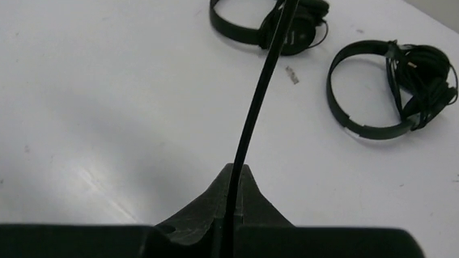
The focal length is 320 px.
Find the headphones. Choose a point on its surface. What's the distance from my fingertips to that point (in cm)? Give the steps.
Where the fingertips would meet: pixel (236, 172), depth ≈ 14.9 cm
Headphones: pixel (417, 69), depth ≈ 42.7 cm
Ahead = object depth − fingertip depth = 42.7 − 14.9 = 27.8 cm
Right of the fingertips ≈ 23.4 cm
Down from the fingertips ≈ -10.3 cm
Distance = √(ahead² + right² + down²) = √(27.8² + 23.4² + (-10.3)²) = 37.8 cm
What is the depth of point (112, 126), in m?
0.368
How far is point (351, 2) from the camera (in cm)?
55.8
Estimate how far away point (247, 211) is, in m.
0.089
